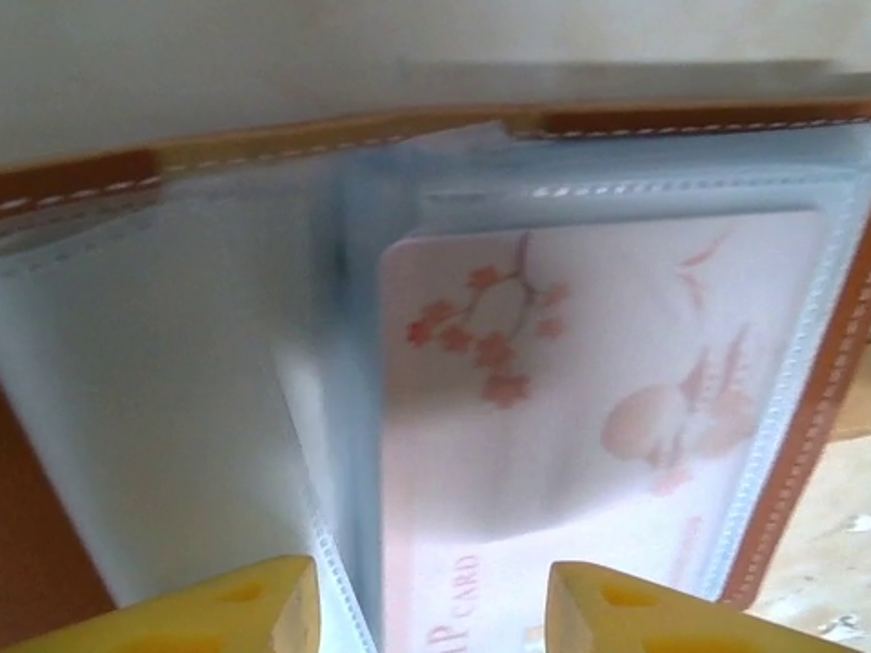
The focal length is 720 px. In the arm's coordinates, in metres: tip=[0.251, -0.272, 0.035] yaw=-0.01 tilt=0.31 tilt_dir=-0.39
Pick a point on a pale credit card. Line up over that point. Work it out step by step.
Pale credit card: pixel (586, 379)
Going straight down, the gripper lands at: (419, 551)
Gap right in the picture ≈ 0.022 m
Gap up in the picture ≈ 0.025 m
Picture right, in the arm's axes = (cos(yaw), sin(yaw)) = (cos(-0.01), sin(-0.01)) = (1.000, -0.010)
Picture up, in the arm's axes = (-sin(yaw), cos(yaw)) = (0.010, 1.000)
Move = gap right * picture right + gap up * picture up = 0.022 * (1.000, -0.010) + 0.025 * (0.010, 1.000) = (0.022, 0.025) m
New position = tip + move = (0.251, -0.272) + (0.022, 0.025) = (0.273, -0.247) m
Length of the move = sqrt(0.022^2 + 0.025^2) = 0.033 m
Lined up before moving (within 0.02 m)? 0.033 >= 0.02, so no
